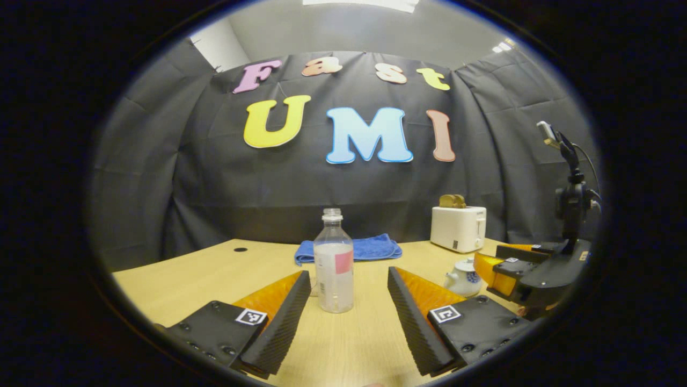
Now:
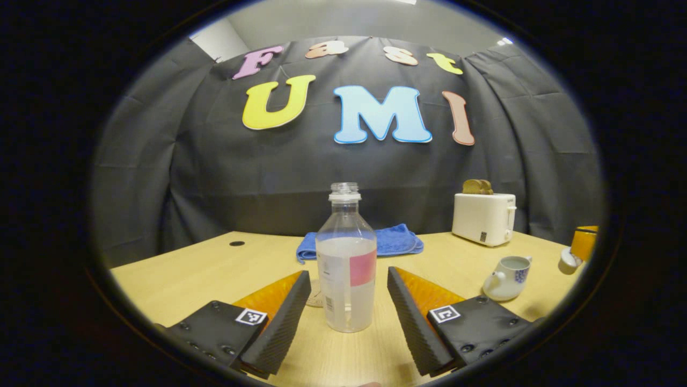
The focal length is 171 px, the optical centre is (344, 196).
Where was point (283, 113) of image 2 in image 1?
[281, 133]
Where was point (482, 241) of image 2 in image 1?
[454, 248]
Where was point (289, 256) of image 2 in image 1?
[288, 261]
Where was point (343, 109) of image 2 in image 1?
[334, 131]
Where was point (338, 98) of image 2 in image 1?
[330, 119]
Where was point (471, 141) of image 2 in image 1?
[451, 157]
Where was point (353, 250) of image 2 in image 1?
[337, 251]
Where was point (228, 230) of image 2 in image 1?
[231, 238]
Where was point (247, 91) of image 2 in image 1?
[247, 108]
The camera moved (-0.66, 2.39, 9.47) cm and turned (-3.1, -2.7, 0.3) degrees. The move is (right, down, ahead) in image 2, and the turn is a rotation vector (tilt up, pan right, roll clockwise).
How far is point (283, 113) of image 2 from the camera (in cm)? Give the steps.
Match in image 1: (281, 133)
Lens distortion: too large to triangulate
Estimated depth ≈ 59.1 cm
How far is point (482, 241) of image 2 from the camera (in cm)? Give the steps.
Match in image 1: (454, 248)
Lens distortion: too large to triangulate
Estimated depth ≈ 37.3 cm
